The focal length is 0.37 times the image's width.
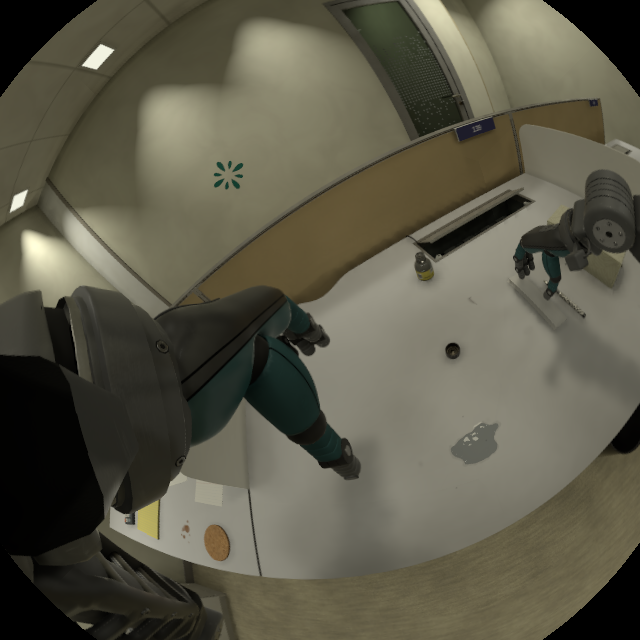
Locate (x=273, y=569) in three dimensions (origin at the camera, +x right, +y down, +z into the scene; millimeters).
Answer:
(-89, 475, 258)

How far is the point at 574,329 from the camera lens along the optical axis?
24.0 cm

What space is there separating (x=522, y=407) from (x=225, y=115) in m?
2.047

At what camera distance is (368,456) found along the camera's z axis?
34.4cm

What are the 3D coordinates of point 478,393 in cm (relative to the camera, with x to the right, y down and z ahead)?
(25.6, 11.9, 30.6)

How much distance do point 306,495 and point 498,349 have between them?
1.414 ft

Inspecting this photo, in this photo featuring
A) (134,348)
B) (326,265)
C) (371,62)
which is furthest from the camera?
(371,62)

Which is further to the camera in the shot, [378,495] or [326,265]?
[326,265]

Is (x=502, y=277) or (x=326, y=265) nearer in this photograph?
(x=502, y=277)

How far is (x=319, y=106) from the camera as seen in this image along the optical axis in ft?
3.937

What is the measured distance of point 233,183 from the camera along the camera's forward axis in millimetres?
1479

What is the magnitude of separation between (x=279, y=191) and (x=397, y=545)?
1.960 m

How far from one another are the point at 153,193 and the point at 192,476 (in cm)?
196.2

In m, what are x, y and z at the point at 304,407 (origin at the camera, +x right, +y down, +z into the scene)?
(-0.007, 0.037, 0.095)

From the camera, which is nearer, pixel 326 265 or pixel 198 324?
pixel 198 324

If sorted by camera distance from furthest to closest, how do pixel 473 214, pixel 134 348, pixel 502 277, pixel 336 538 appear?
pixel 473 214 > pixel 502 277 > pixel 336 538 > pixel 134 348

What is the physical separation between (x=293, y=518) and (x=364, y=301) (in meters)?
0.508

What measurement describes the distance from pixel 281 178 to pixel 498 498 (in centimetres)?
196.0

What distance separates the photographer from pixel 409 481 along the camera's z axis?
283mm

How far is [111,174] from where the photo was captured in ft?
3.569

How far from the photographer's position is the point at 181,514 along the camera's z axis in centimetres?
42.8

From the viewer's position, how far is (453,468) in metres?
0.260

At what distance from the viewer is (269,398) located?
8.7cm
